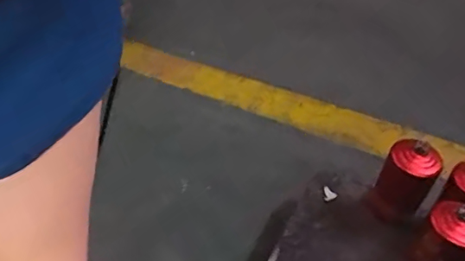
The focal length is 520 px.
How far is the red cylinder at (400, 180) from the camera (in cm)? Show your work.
Opposite edges: (427, 142), (381, 218)
True size ≈ 16.0 cm
Size in the image = √((427 - 381)² + (218 - 142)²) = 89 px
Distance from the camera = focal length · true size / size in the image = 520 · 16.0 / 89 = 93.5 cm
